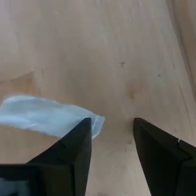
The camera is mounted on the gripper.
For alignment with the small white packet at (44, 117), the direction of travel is left.
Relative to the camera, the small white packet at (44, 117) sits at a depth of 11.0cm.
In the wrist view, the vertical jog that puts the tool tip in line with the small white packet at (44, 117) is 0.5cm up.
